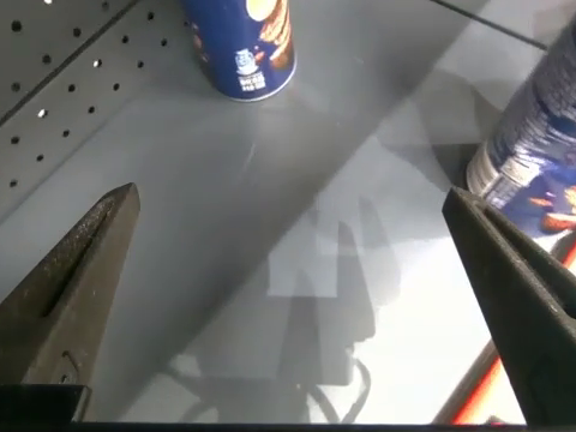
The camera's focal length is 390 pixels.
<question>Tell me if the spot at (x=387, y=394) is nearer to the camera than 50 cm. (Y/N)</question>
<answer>Y</answer>
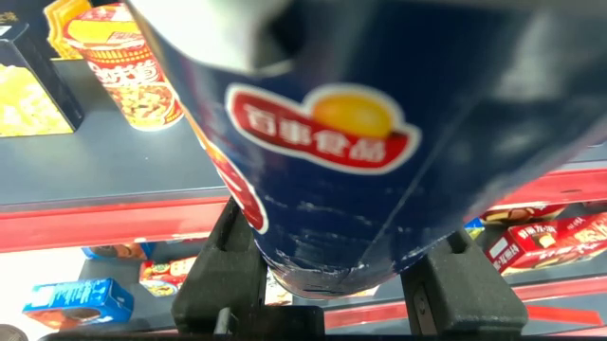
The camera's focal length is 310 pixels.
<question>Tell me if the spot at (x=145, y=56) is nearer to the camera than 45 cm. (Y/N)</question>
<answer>Y</answer>
